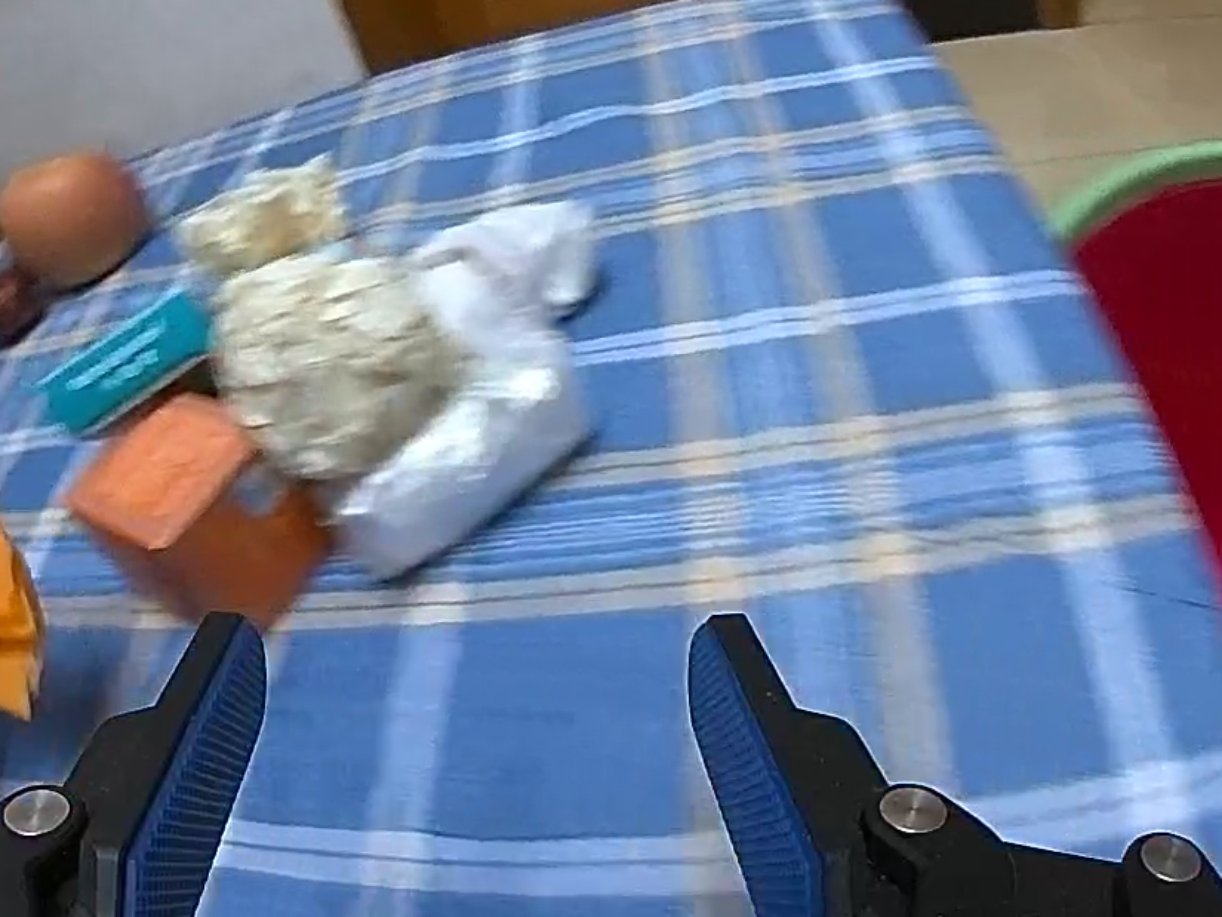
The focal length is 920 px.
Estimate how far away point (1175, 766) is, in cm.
12.6
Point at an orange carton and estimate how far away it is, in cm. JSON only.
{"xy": [188, 508], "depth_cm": 20.4}
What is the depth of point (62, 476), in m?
0.31
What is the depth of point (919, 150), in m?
0.29
